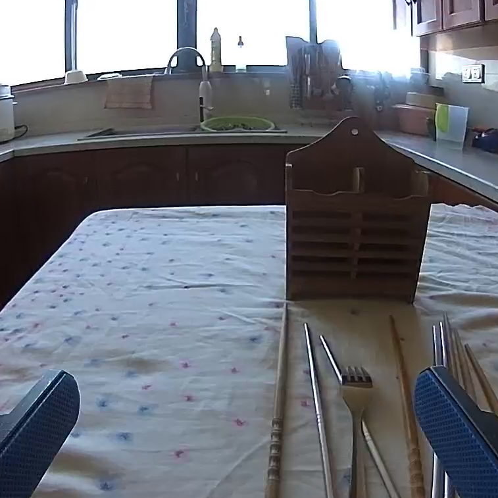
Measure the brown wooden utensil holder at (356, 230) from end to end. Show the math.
Physical span ≈ 19.2 cm
Endpoints: (355, 299), (359, 118)
Apparent span = √((359 − 355)² + (299 − 118)²) = 181 px
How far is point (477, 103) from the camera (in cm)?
152.1
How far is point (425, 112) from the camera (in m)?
1.577
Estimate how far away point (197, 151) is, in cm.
141.2
